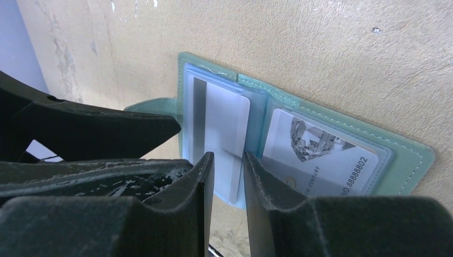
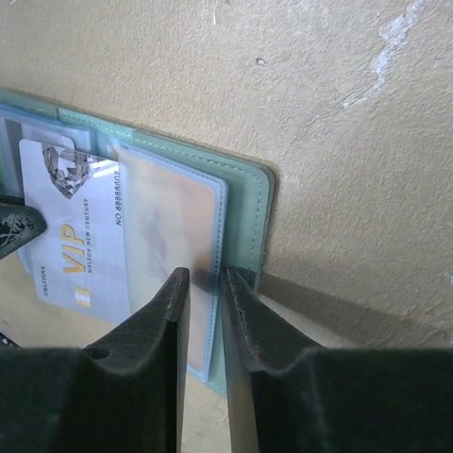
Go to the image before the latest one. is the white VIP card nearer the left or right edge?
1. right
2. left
1

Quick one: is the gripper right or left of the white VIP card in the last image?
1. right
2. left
1

